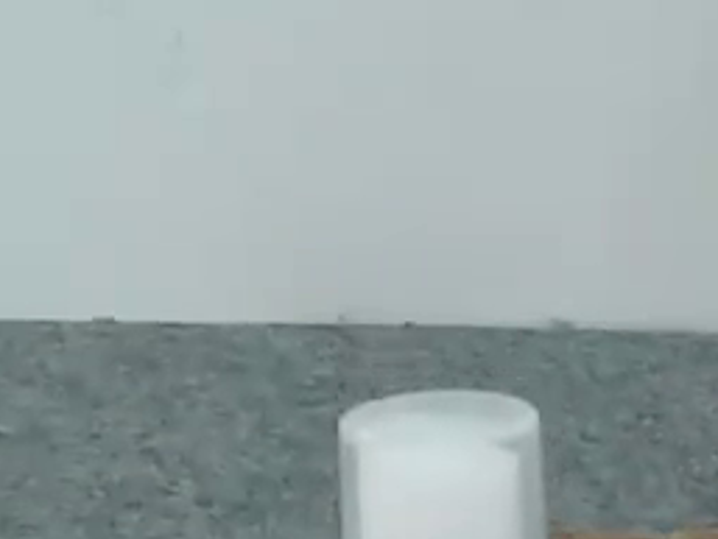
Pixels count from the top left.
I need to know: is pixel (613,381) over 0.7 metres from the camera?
no

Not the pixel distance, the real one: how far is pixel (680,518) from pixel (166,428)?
about 0.182 metres

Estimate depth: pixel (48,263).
about 0.503 metres

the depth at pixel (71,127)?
about 0.468 metres

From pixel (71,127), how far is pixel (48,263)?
about 0.062 metres

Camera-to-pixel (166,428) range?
about 0.439 metres

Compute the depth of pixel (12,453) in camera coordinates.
about 0.423 metres

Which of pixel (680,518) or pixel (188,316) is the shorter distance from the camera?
pixel (680,518)

